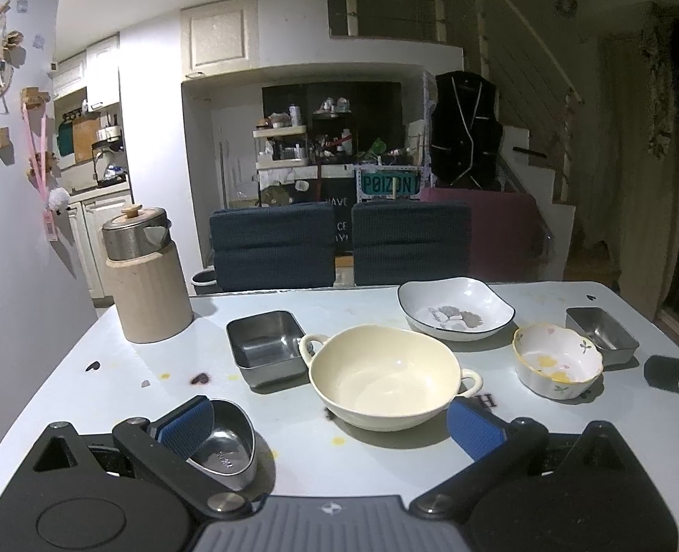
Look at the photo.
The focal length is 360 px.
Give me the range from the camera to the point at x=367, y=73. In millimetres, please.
1966 millimetres
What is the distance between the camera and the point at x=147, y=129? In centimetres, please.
182.3 centimetres
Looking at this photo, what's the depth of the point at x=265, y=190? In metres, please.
2.131 metres
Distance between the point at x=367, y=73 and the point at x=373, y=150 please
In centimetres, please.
51.9 centimetres
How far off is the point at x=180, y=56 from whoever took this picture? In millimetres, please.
1666 millimetres
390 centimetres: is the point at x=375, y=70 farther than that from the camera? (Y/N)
N
